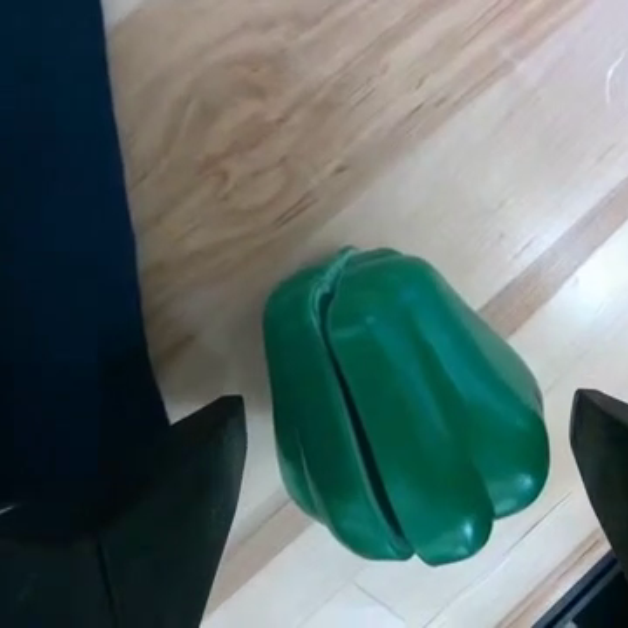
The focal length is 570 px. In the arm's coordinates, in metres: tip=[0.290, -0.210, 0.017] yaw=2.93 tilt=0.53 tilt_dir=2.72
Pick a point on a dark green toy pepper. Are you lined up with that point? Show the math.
Dark green toy pepper: pixel (409, 403)
Spot straight below the gripper: (406, 418)
Gap right in the image ≈ -0.011 m
Gap up in the image ≈ 0.016 m
Image right, in the arm's axes = (cos(yaw), sin(yaw)) = (cos(2.93), sin(2.93)) = (-0.978, 0.210)
Image up, in the arm's axes = (-sin(yaw), cos(yaw)) = (-0.210, -0.978)
Move = gap right × image right + gap up × image up = -0.011 × (-0.978, 0.210) + 0.016 × (-0.210, -0.978) = (0.007, -0.018) m
New position = tip + move = (0.290, -0.210) + (0.007, -0.018) = (0.297, -0.228) m
Length of the move = √(0.007² + (-0.018)²) = 0.019 m
Lined up (within 0.02 m)? 0.019 < 0.02, so yes
